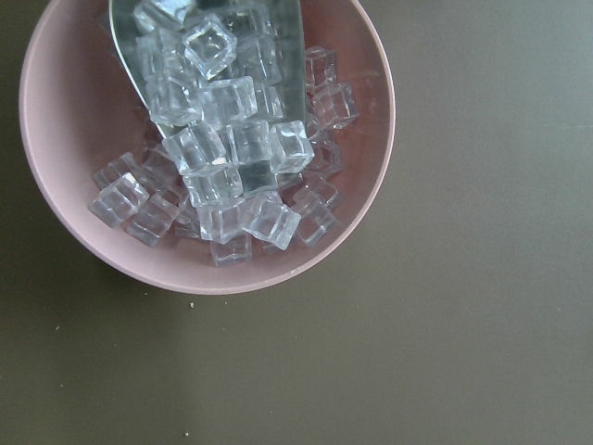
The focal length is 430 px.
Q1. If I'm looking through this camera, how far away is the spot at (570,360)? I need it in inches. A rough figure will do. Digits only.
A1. 14

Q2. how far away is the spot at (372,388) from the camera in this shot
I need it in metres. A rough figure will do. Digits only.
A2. 0.34

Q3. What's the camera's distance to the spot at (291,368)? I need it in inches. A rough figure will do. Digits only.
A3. 13

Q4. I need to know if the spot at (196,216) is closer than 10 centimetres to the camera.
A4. No.

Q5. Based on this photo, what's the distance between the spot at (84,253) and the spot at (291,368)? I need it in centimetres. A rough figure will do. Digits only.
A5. 18

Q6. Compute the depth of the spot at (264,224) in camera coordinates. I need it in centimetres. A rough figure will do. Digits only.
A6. 24

